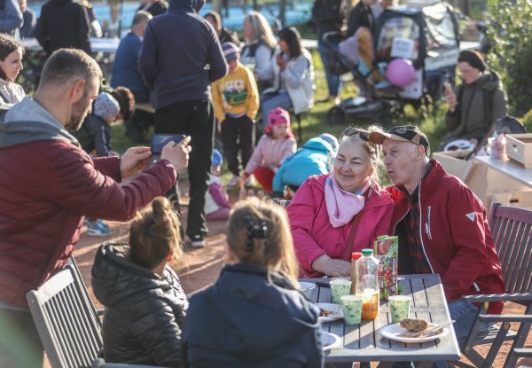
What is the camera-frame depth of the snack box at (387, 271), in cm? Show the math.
Opposite edges: (386, 234), (385, 300)
Real size parallel to the image plane ≈ 28.4 cm
Apparent size = √((386 - 385)² + (300 - 234)²) = 66 px
Focal length ≈ 950 px
Depth = focal length · real size / apparent size = 950 · 28.4 / 66 = 408.8 cm
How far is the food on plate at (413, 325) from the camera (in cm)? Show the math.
Opposite edges: (399, 324), (427, 325)
Real size parallel to the image plane ≈ 10.7 cm
Apparent size = √((427 - 399)² + (325 - 324)²) = 28 px
Depth = focal length · real size / apparent size = 950 · 10.7 / 28 = 363.0 cm
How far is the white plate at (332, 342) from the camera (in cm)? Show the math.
Opposite edges: (321, 341), (342, 341)
Real size parallel to the image plane ≈ 7.9 cm
Apparent size = 342 - 321 = 21 px
Depth = focal length · real size / apparent size = 950 · 7.9 / 21 = 357.4 cm
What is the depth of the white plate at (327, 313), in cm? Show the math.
Opposite edges: (316, 303), (342, 317)
Real size parallel to the image plane ≈ 12.4 cm
Apparent size = √((342 - 316)² + (317 - 303)²) = 30 px
Depth = focal length · real size / apparent size = 950 · 12.4 / 30 = 392.7 cm
